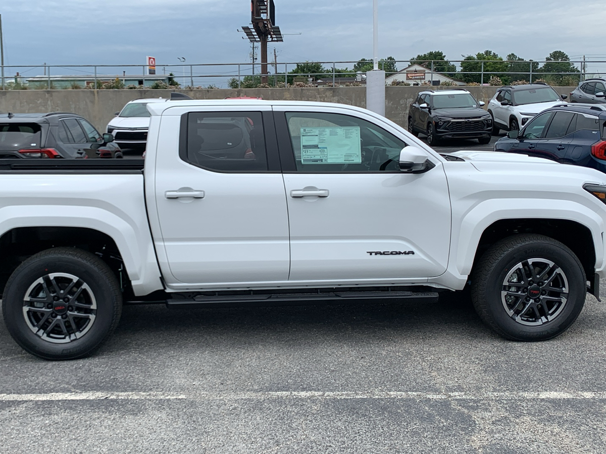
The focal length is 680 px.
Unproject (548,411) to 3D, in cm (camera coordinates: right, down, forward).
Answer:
(143, 108, 403)

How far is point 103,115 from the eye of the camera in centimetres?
2800

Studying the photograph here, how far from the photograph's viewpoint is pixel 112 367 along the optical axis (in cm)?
468

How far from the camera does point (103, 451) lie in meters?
3.52

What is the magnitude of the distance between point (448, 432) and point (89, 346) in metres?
2.54

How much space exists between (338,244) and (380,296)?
0.53 m

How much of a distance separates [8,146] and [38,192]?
560cm

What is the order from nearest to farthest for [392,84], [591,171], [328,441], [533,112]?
[328,441] → [591,171] → [533,112] → [392,84]

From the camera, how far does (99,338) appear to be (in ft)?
15.6

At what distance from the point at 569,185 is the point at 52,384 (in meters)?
3.94

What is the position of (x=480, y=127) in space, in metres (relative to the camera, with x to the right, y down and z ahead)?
(5.17, -2.90, 19.99)

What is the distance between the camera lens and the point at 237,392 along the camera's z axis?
428 cm

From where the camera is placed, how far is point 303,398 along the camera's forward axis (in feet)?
13.7

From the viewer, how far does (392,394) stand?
4.25 m

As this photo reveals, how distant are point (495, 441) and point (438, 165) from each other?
2112 mm

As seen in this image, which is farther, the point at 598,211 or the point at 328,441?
the point at 598,211

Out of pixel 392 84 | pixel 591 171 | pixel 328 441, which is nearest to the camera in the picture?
pixel 328 441

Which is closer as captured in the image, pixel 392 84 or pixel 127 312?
pixel 127 312

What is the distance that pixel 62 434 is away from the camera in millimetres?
3707

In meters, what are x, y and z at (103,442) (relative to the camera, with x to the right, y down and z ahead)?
(-1.08, 1.17, 3.62)

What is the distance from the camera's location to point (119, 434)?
146 inches

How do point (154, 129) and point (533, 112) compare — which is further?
point (533, 112)

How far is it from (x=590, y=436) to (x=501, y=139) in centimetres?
863
